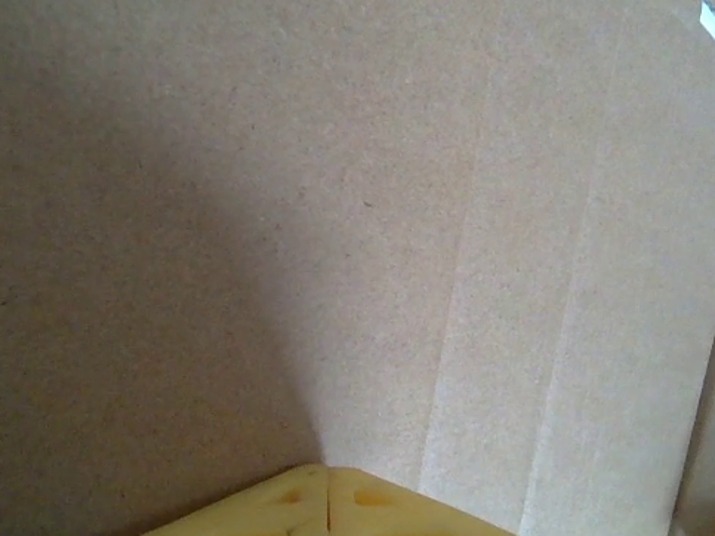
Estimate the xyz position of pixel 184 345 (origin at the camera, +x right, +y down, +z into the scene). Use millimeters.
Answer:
(-22, 10, 74)

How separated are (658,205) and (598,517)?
10.6cm

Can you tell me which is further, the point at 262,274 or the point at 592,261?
the point at 592,261

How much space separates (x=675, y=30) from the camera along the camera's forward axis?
17.1 centimetres

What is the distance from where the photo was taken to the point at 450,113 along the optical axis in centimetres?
10.5

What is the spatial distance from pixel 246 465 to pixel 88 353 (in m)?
0.032

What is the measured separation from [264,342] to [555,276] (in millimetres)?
88

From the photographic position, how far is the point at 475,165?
113 mm

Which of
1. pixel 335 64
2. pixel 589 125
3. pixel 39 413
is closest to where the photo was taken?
pixel 39 413

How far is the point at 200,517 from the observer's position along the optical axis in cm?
7.2

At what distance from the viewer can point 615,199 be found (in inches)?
6.41

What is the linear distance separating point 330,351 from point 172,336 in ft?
0.095

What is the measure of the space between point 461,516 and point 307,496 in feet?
0.067

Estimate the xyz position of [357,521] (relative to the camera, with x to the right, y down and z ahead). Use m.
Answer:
(0.000, 0.031, 0.072)

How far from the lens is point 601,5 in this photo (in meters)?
0.138

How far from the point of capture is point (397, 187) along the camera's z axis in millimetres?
98

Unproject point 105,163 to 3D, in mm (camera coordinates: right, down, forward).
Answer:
(-27, -11, 62)

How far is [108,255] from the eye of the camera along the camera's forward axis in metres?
0.064

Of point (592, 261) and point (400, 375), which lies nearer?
point (400, 375)

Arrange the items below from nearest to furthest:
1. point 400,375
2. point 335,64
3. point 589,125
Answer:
1. point 335,64
2. point 400,375
3. point 589,125

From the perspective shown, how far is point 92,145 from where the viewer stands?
0.061 m

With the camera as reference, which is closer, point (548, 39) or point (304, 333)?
point (304, 333)

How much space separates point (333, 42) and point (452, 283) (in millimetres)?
52
